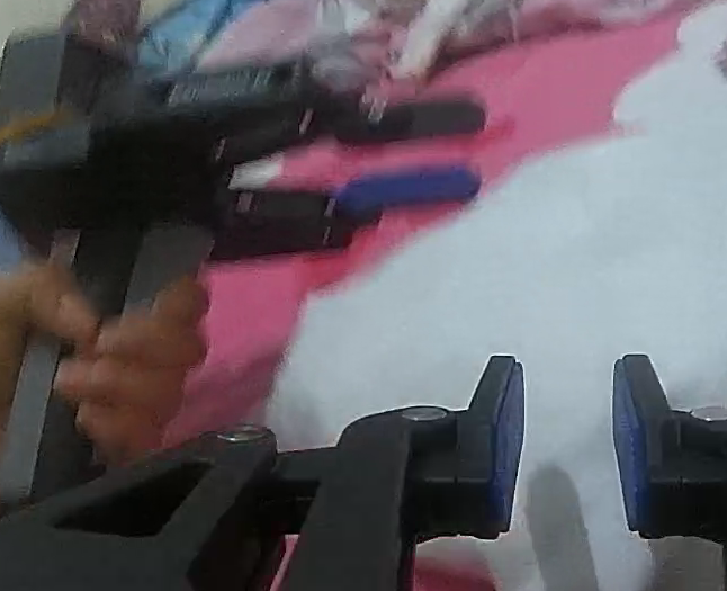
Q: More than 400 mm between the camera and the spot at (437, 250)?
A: no
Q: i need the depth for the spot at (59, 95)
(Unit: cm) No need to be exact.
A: It's roughly 30 cm from the lens.
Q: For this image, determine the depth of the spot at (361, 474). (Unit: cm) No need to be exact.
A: Somewhere near 9 cm.
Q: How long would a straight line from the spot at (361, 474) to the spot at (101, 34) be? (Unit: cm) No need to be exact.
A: Roughly 128 cm in a straight line.
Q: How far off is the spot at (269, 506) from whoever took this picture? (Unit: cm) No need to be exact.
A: Somewhere near 9 cm.
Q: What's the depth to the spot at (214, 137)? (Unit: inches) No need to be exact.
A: It's 11 in away.
